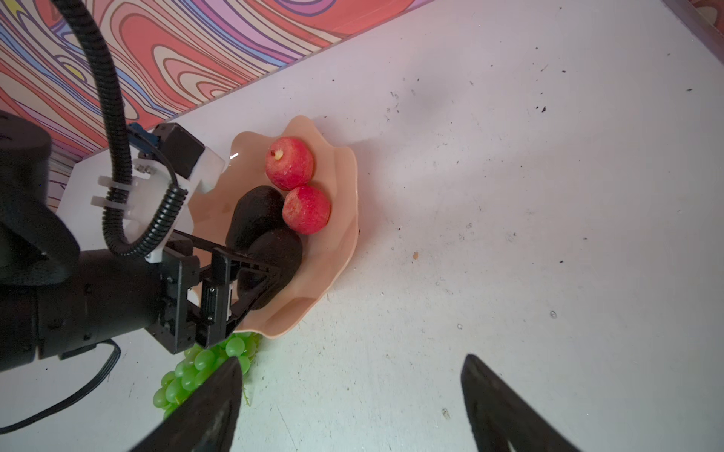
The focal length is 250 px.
Input: Tell me the distance between the point at x=94, y=425 and the green grapes located at x=196, y=372.
A. 138 millimetres
B. 40 millimetres
C. 257 millimetres
D. 75 millimetres
Output: C
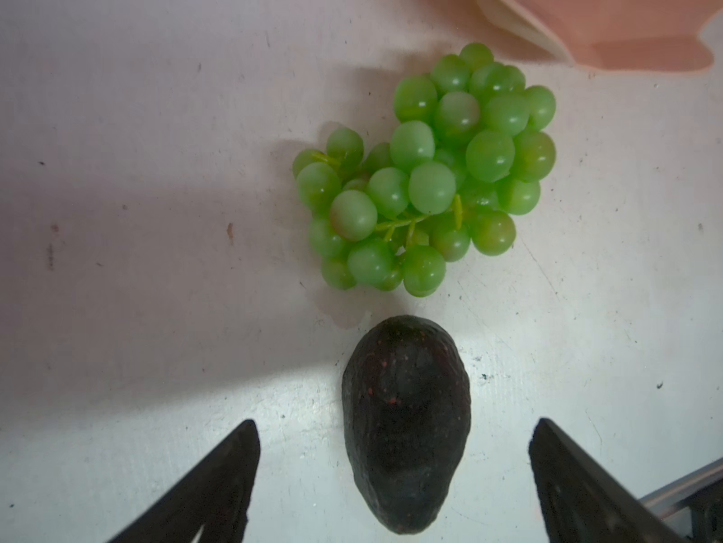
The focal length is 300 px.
Input: Tell me the distance between the point at x=654, y=216 and the white tabletop located at x=97, y=235.
A. 339 millimetres
B. 1388 millimetres
C. 868 millimetres
D. 543 millimetres
Output: A
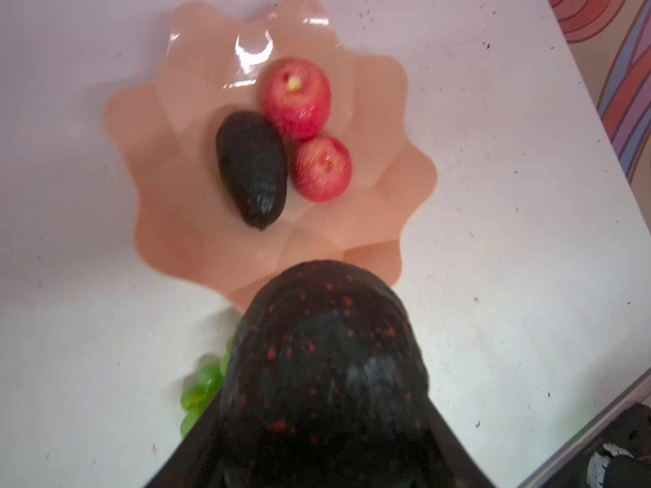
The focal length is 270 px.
Input: Tell me the distance between the peach fruit bowl located at x=180, y=236 and the point at x=68, y=131.
A. 14 millimetres
B. 31 millimetres
C. 67 millimetres
D. 146 millimetres
Output: D
